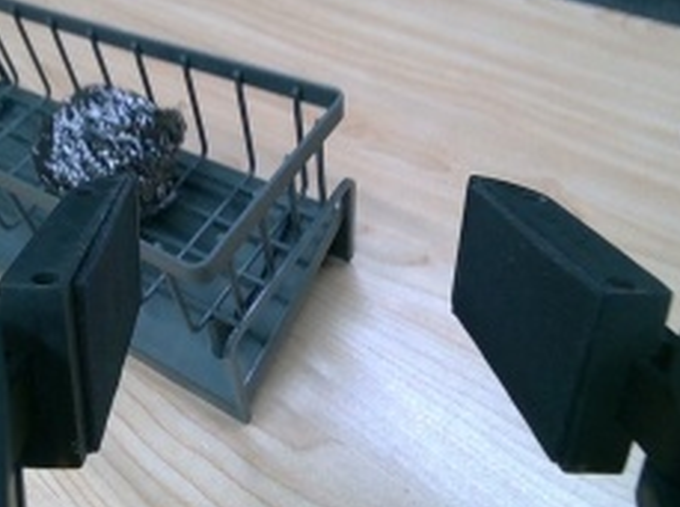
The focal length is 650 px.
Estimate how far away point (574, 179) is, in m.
0.32
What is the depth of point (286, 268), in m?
0.26
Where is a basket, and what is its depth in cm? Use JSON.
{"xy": [218, 256], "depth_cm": 19.2}
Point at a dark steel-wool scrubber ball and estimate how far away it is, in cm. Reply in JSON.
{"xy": [108, 134], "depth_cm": 24.9}
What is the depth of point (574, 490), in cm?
22.8
